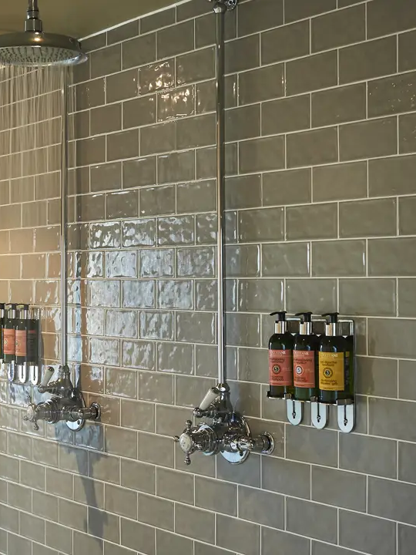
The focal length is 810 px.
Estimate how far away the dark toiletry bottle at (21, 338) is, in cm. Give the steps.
Edge pixels: (22, 304), (20, 363)
Physical size ≈ 20.1 cm
Size in the image = sqrt((22 - 20)^2 + (363 - 304)^2) = 59 px
Distance = focal length * physical size / size in the image = 810 * 20.1 / 59 = 275.9 cm
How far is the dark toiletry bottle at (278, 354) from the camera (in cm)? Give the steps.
Edge pixels: (282, 311), (280, 398)
Physical size ≈ 20.3 cm
Size in the image = sqrt((282 - 280)^2 + (398 - 311)^2) = 87 px
Distance = focal length * physical size / size in the image = 810 * 20.3 / 87 = 189.0 cm
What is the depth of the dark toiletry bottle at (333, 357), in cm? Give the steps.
Edge pixels: (333, 312), (331, 403)
Physical size ≈ 20.0 cm
Size in the image = sqrt((333 - 331)^2 + (403 - 312)^2) = 91 px
Distance = focal length * physical size / size in the image = 810 * 20.0 / 91 = 178.0 cm
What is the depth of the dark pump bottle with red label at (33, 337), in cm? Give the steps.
Edge pixels: (32, 315), (33, 365)
Physical size ≈ 16.9 cm
Size in the image = sqrt((33 - 32)^2 + (365 - 315)^2) = 50 px
Distance = focal length * physical size / size in the image = 810 * 16.9 / 50 = 273.8 cm
